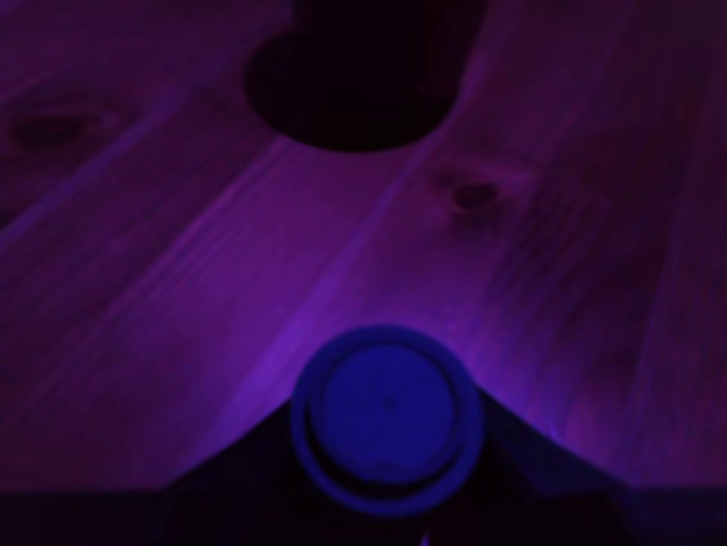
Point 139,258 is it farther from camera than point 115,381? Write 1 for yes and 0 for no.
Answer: 1
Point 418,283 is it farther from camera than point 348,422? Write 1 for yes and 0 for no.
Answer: 1
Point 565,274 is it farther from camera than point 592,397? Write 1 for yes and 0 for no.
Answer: 1
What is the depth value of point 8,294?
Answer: 14.2 cm
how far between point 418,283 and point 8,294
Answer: 11.5 cm
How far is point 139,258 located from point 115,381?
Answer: 3.8 cm
